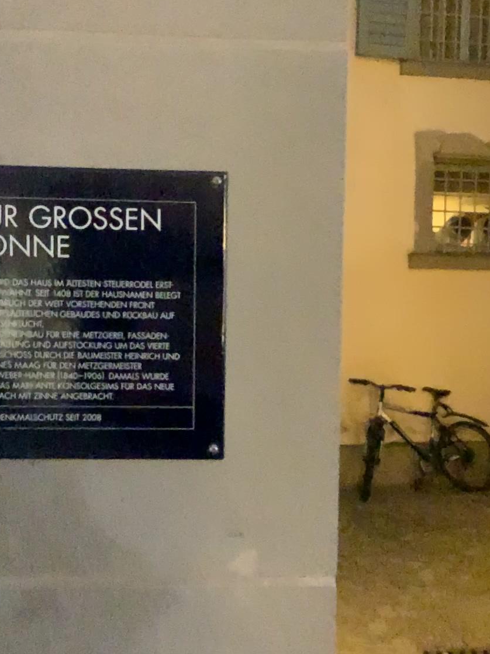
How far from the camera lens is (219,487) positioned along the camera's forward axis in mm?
916

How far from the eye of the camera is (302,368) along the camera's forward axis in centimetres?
91

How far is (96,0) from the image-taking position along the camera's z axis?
0.89 metres

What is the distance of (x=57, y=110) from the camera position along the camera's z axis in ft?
2.94

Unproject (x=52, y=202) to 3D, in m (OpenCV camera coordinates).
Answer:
(-0.18, -0.12, 0.90)

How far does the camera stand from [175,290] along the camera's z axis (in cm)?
90

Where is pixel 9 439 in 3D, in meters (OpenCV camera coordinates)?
(-0.23, 0.11, 0.91)

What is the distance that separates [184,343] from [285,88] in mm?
261

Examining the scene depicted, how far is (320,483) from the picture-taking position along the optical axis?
35.4 inches

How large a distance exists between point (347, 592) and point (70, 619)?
4208 mm

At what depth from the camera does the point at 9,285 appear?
35.4 inches

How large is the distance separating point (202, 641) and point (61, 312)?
0.35m

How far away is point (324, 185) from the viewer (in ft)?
2.96

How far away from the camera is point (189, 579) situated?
3.01ft

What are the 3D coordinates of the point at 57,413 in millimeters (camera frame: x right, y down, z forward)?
(-180, 83, 906)
